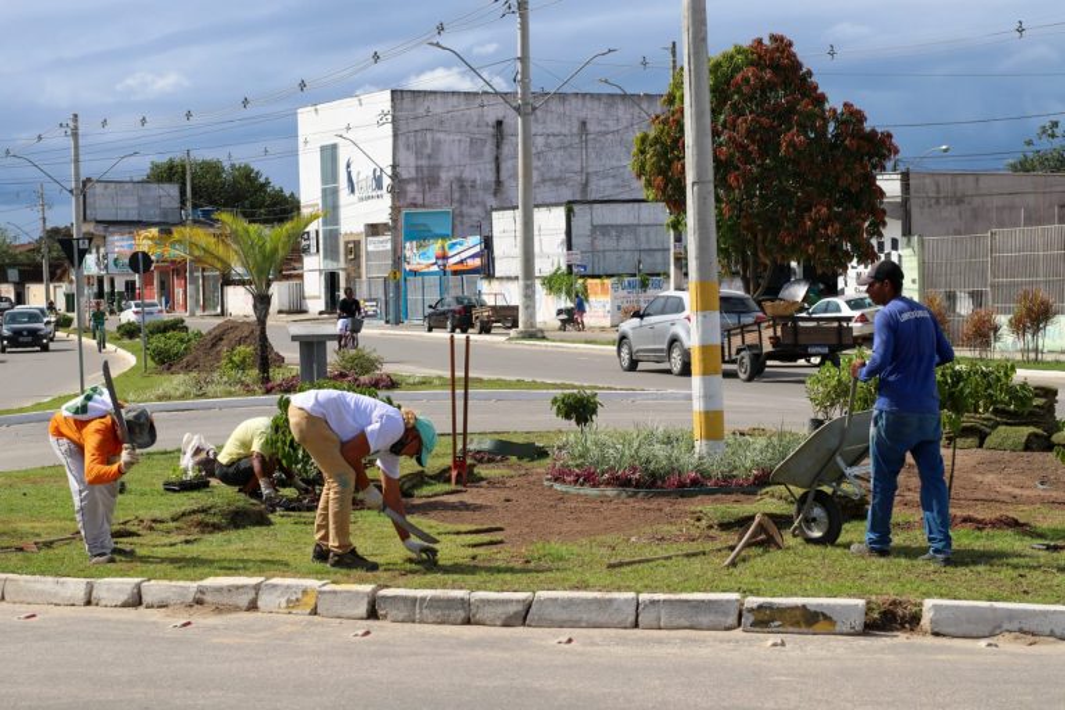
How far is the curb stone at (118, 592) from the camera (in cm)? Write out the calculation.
Edge pixels: (91, 591), (141, 593)
True size ≈ 30.1 cm
Size in the image = √((141 - 91)² + (593 - 591)²) = 50 px
Focal length ≈ 1500 px
Distance from the camera = focal length · true size / size in the image = 1500 · 30.1 / 50 = 903.0 cm
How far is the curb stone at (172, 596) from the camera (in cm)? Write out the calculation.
Edge pixels: (141, 593), (195, 593)
True size ≈ 32.8 cm
Size in the image = 195 - 141 = 54 px
Distance from the camera = focal length · true size / size in the image = 1500 · 32.8 / 54 = 911.1 cm
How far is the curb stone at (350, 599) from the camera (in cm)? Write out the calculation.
Edge pixels: (316, 601), (375, 602)
True size ≈ 33.5 cm
Size in the image = √((375 - 316)² + (602 - 601)²) = 59 px
Distance from the camera = focal length · true size / size in the image = 1500 · 33.5 / 59 = 851.7 cm
